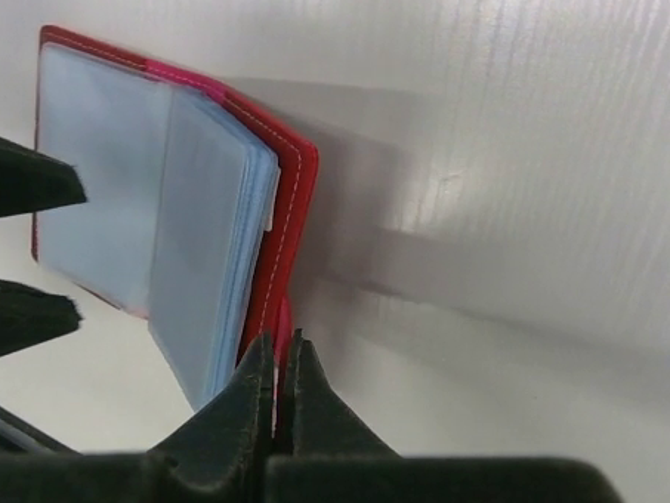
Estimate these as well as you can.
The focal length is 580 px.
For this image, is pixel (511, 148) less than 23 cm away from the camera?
Yep.
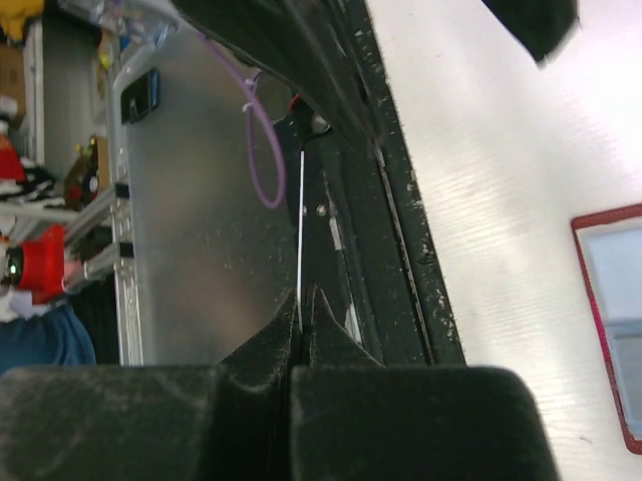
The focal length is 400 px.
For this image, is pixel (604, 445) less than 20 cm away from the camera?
Nope.
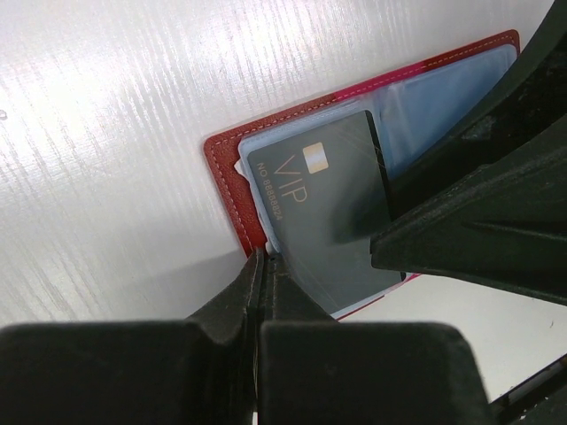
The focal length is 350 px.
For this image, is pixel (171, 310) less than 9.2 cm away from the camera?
Nope.
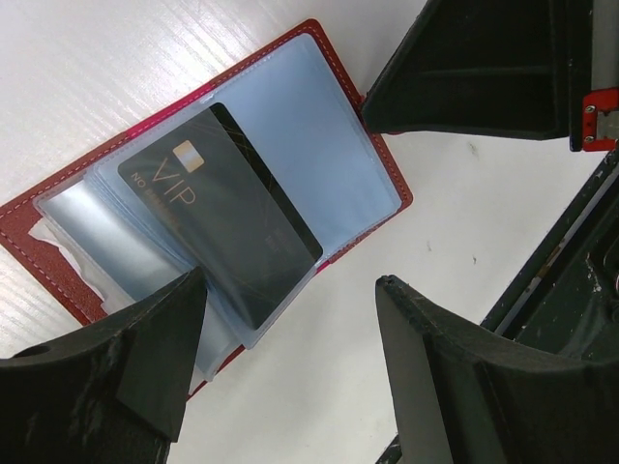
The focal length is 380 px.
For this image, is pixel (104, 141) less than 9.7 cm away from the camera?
Nope.
